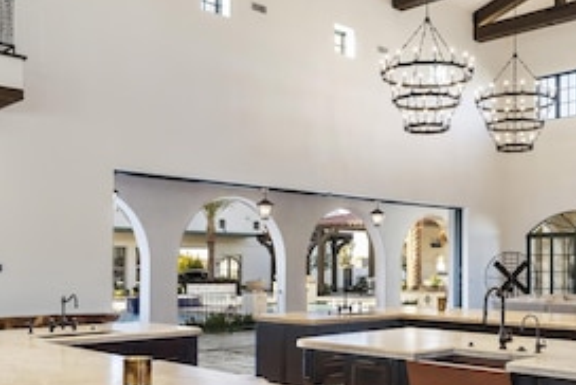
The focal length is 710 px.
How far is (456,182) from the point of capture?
562 inches

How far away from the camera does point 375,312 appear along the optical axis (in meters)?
7.91

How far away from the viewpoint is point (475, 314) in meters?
7.37

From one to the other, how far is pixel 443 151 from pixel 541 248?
3.37m

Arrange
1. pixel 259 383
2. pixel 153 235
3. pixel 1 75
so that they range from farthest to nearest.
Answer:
pixel 153 235 → pixel 1 75 → pixel 259 383

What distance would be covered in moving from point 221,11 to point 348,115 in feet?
9.08

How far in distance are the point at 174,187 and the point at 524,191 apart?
7.60 metres

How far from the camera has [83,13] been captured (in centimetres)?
942

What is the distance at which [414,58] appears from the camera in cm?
837

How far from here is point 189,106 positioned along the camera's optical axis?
10305mm

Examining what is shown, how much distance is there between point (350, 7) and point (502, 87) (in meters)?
4.21

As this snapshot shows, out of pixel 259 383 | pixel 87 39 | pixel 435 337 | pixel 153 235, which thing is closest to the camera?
pixel 259 383

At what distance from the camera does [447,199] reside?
1407 centimetres

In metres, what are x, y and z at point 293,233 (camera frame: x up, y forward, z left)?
(-0.82, 13.57, -0.14)

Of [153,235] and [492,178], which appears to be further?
[492,178]

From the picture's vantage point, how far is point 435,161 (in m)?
13.8

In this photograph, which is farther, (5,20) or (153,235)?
(153,235)

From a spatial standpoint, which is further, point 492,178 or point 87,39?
point 492,178

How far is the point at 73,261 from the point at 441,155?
303 inches

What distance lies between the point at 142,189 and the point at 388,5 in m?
5.60

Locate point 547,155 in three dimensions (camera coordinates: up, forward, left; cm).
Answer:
(80, 1486, -562)

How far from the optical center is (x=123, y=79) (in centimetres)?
971

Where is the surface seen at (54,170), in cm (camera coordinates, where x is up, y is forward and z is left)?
(23, 902, 279)
